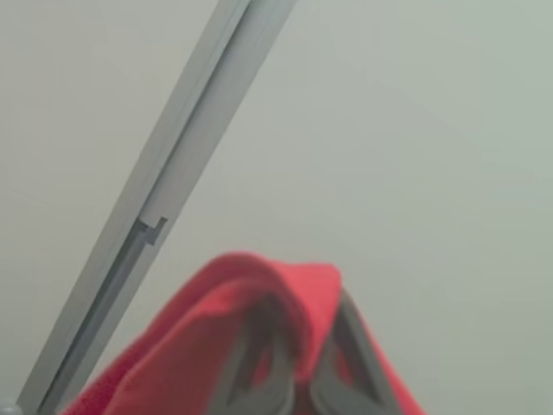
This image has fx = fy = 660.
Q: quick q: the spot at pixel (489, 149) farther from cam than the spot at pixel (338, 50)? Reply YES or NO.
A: YES
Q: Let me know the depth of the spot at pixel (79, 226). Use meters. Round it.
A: 0.67 m
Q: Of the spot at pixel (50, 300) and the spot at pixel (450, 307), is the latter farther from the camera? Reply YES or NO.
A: YES
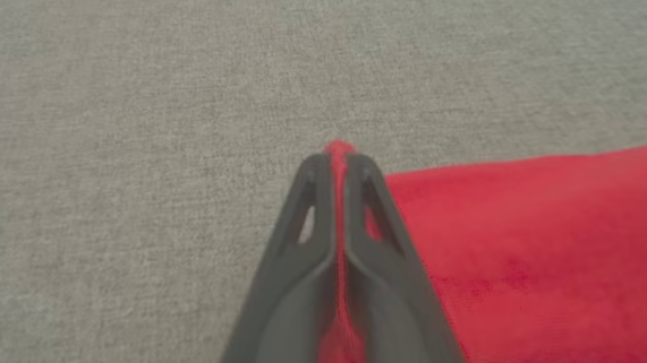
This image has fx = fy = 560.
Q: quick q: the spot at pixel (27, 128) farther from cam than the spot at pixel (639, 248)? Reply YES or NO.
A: YES
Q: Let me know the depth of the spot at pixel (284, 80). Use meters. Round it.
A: 0.18 m
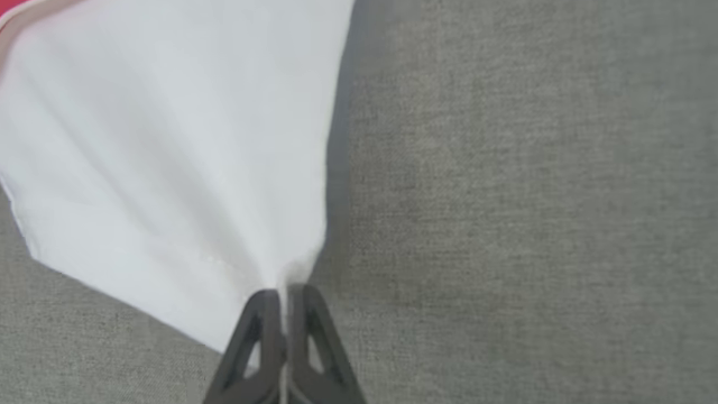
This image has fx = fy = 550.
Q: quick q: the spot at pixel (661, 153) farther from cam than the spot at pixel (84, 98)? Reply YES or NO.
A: NO
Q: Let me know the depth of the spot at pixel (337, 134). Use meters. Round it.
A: 0.16 m
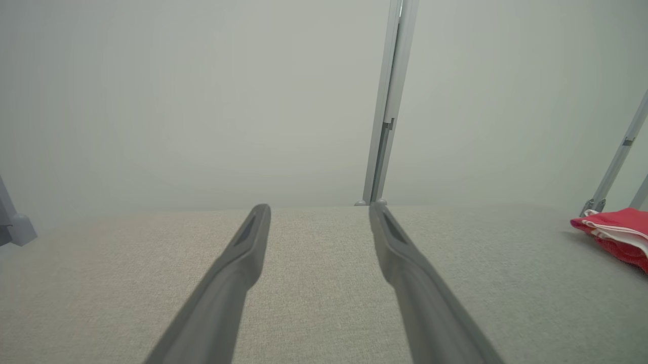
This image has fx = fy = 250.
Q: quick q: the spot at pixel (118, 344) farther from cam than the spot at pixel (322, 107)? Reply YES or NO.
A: NO
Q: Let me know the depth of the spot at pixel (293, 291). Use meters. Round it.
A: 0.26 m
